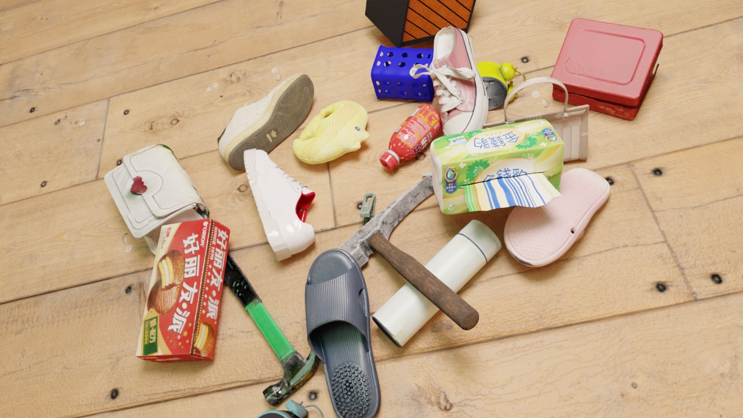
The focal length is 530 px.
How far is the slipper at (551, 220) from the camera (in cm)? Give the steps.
Edges: (597, 173), (513, 257)
True span across the line of sight ≈ 19.0 cm
Span in pixels = √((597 − 513)² + (257 − 173)²) = 119 px
Depth = focal length × true span / span in pixels = 530 × 19.0 / 119 = 84.6 cm
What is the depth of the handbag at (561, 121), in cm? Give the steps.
Edges: (504, 99), (588, 137)
True span across the line of sight ≈ 15.0 cm
Span in pixels = √((588 − 504)² + (137 − 99)²) = 92 px
Depth = focal length × true span / span in pixels = 530 × 15.0 / 92 = 86.4 cm
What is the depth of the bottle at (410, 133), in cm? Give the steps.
Edges: (437, 110), (383, 167)
True span across the line of sight ≈ 14.5 cm
Span in pixels = √((437 − 383)² + (167 − 110)²) = 79 px
Depth = focal length × true span / span in pixels = 530 × 14.5 / 79 = 97.3 cm
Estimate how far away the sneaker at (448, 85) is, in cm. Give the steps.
Edges: (440, 29), (472, 130)
True span across the line of sight ≈ 18.9 cm
Span in pixels = √((472 − 440)² + (130 − 29)²) = 106 px
Depth = focal length × true span / span in pixels = 530 × 18.9 / 106 = 94.5 cm
